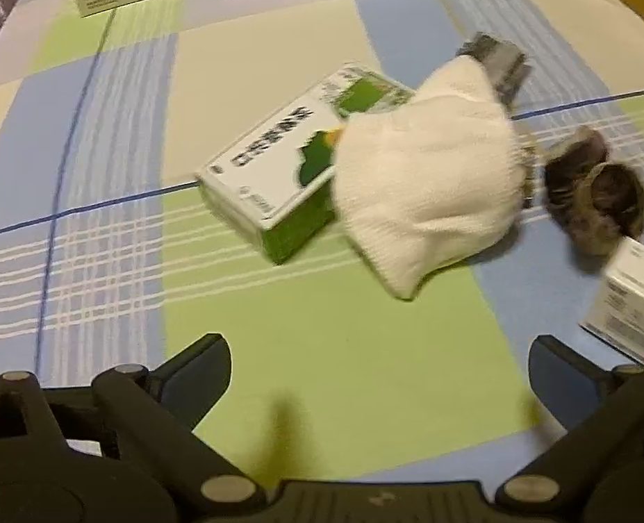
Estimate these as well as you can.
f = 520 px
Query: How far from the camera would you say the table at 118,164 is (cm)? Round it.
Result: The table at 118,164 sits about 30 centimeters away.
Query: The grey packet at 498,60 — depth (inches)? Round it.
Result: Roughly 11 inches from the viewpoint.
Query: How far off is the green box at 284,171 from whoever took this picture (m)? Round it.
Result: Depth: 0.24 meters.
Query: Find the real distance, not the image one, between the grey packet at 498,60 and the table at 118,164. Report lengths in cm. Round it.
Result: Approximately 24 centimeters.
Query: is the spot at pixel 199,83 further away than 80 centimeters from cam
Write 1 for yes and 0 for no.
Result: 0
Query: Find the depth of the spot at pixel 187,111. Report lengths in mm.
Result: Close to 322 millimeters.
